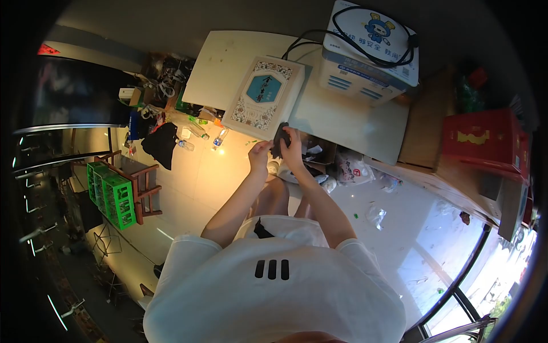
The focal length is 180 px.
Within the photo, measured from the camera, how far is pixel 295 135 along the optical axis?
509mm

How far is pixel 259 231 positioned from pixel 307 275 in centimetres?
25.1

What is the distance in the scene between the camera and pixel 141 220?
4.240 feet

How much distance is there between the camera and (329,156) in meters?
1.203

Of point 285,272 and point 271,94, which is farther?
point 271,94

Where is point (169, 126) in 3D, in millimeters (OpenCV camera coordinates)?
(-1138, -469, 1552)

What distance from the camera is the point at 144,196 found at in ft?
4.767

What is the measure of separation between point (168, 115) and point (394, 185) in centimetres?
231.0

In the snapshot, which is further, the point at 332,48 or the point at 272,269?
the point at 332,48

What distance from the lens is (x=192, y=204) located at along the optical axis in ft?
5.225

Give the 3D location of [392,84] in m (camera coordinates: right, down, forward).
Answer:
(0.304, -0.229, 0.349)

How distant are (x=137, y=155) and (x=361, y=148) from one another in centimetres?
232.8

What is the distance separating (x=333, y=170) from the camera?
1.323 meters

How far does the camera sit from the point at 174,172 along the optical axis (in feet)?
5.274

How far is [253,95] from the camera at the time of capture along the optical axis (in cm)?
53.3

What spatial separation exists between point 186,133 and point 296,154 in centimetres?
141.9

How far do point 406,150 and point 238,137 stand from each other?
125.1 centimetres

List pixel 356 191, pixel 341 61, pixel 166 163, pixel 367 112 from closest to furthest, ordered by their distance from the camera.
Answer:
1. pixel 341 61
2. pixel 367 112
3. pixel 356 191
4. pixel 166 163

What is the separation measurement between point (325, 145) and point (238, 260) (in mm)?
1120

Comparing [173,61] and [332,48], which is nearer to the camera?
[332,48]

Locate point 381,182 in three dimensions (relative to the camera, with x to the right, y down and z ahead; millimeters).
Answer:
(897, 100, 1321)

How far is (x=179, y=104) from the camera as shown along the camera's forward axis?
1.292m

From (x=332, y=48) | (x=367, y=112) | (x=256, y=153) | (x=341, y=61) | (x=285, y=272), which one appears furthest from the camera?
(x=367, y=112)
